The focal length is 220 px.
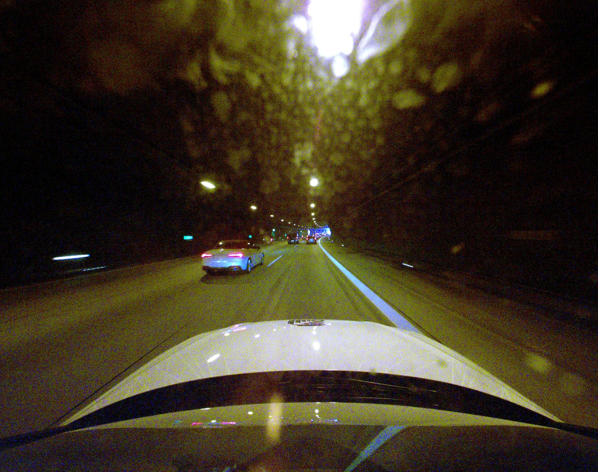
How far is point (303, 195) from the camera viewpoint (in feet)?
67.1

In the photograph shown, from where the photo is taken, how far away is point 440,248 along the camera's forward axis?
29.4 ft

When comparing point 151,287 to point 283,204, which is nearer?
point 151,287

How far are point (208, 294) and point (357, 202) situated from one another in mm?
17414

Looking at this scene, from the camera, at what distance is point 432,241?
9478 mm

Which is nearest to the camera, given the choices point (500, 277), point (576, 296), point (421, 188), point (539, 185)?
point (576, 296)

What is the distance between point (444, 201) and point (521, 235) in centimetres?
327

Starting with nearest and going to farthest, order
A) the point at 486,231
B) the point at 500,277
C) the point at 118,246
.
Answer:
the point at 500,277, the point at 486,231, the point at 118,246

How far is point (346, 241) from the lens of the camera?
32694 millimetres

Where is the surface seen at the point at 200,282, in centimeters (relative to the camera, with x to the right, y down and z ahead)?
(-342, 158, 743)

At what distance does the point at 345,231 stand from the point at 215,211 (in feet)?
59.2

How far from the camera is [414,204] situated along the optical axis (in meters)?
11.0

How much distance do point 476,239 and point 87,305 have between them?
421 inches

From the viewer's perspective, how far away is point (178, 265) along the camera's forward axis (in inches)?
479

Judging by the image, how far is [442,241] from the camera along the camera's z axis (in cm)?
877

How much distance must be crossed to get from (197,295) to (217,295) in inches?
20.7

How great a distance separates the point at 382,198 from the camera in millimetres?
15599

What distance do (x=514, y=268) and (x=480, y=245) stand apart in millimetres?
1174

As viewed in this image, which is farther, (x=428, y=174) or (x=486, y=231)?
(x=428, y=174)

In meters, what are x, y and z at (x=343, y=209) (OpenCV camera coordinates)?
(5.82, -3.65, 32.35)

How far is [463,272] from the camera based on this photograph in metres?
7.58

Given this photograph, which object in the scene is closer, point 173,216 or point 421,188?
point 421,188

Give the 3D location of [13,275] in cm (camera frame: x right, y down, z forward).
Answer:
(-1061, 148, 819)
